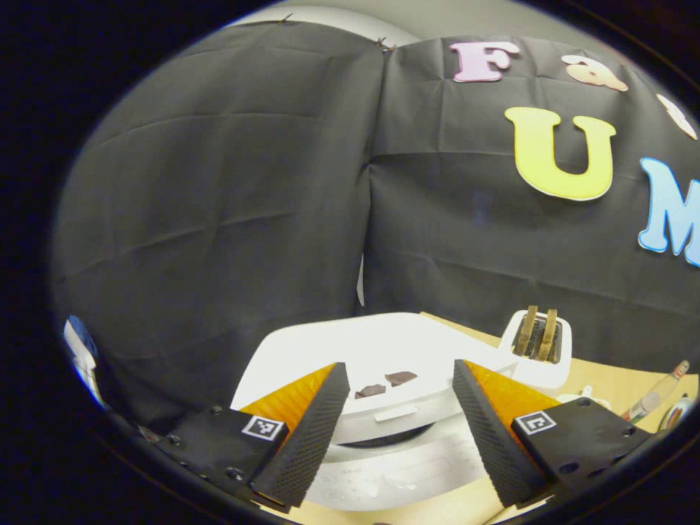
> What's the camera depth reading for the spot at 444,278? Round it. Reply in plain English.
From the look of it, the spot at 444,278 is 73 centimeters from the camera.
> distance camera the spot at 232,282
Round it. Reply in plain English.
The depth of the spot at 232,282 is 69 centimeters.
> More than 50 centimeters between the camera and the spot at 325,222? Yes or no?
Yes
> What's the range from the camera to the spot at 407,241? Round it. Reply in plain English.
Looking through the camera, the spot at 407,241 is about 79 centimeters away.
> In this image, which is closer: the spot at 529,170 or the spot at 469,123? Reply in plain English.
The nearer to the camera, of the spot at 529,170 and the spot at 469,123, is the spot at 529,170.
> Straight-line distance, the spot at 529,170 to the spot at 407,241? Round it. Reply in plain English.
Measured in 3D, the distance from the spot at 529,170 to the spot at 407,241 is 49 centimeters.
